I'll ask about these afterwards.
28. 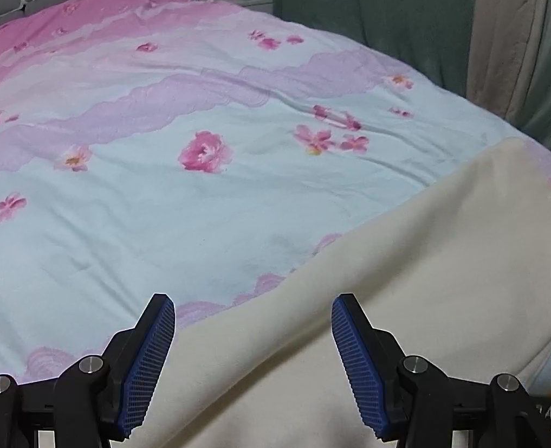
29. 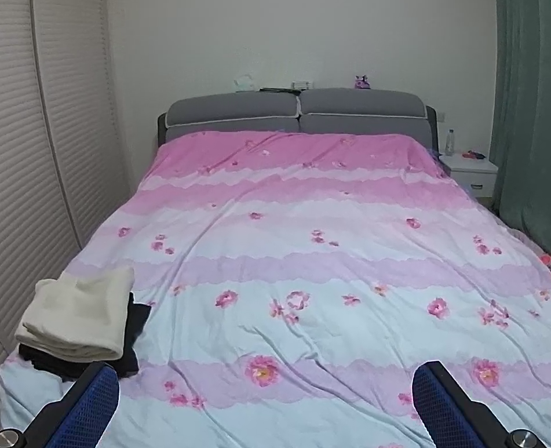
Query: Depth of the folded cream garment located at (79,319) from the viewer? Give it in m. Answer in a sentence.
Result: The distance from the camera to the folded cream garment located at (79,319) is 0.708m.
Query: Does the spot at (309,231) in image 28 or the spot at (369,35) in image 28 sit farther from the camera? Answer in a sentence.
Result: Of the spot at (309,231) in image 28 and the spot at (369,35) in image 28, the more remote from the camera is the spot at (369,35) in image 28.
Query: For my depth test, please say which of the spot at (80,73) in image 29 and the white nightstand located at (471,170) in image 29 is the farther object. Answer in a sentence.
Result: Of the spot at (80,73) in image 29 and the white nightstand located at (471,170) in image 29, the more remote from the camera is the white nightstand located at (471,170) in image 29.
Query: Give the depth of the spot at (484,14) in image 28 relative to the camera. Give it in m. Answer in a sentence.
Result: The spot at (484,14) in image 28 lies at roughly 0.866m from the camera.
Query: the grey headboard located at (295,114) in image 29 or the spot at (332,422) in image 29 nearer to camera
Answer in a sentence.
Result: Depth-wise, of the grey headboard located at (295,114) in image 29 and the spot at (332,422) in image 29, the nearer is the spot at (332,422) in image 29.
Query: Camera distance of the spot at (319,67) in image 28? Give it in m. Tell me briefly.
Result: The spot at (319,67) in image 28 sits 0.556m from the camera.
